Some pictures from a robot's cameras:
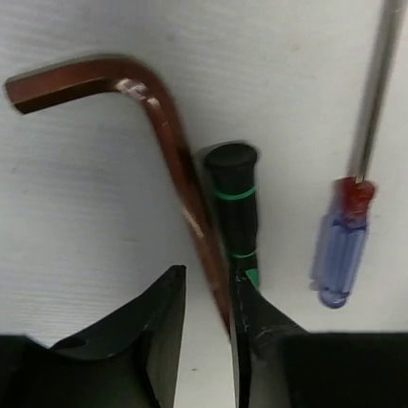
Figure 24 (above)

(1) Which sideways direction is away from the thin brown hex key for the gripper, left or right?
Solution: right
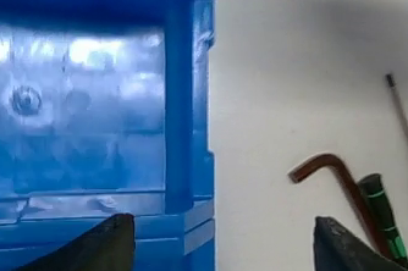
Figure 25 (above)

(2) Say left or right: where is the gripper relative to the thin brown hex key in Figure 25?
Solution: left
